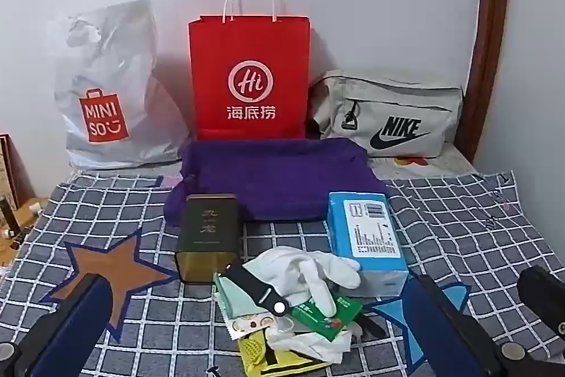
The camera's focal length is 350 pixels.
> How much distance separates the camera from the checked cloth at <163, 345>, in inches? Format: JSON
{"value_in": 14.0}
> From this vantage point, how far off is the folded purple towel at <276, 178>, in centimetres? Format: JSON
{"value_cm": 64.2}
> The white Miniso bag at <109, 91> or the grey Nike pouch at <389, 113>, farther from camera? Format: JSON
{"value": "grey Nike pouch"}
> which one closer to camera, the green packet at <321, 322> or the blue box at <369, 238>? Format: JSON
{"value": "green packet"}
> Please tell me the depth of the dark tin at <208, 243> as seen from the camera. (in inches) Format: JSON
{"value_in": 16.3}
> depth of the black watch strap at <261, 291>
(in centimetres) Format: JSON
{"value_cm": 37.3}
